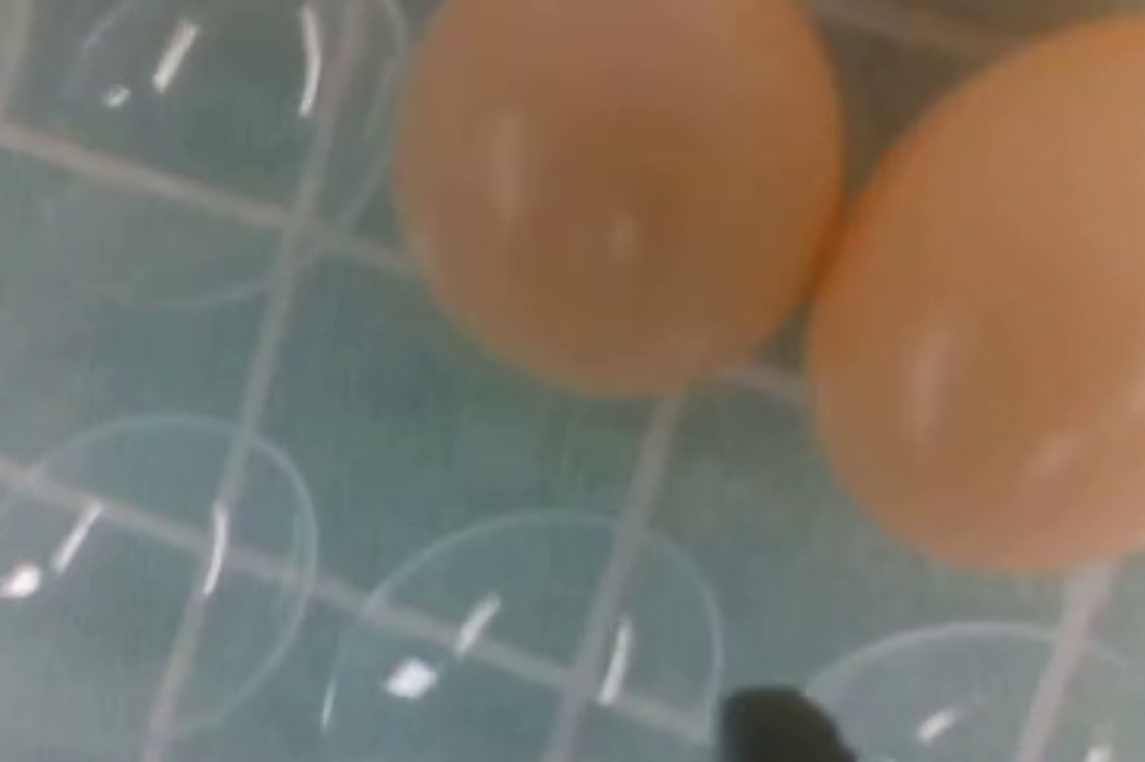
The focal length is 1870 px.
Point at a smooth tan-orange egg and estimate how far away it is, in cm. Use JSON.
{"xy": [617, 169], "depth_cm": 16.7}
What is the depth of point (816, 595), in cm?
20.4
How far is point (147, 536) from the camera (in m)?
0.23
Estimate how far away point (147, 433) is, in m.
0.23
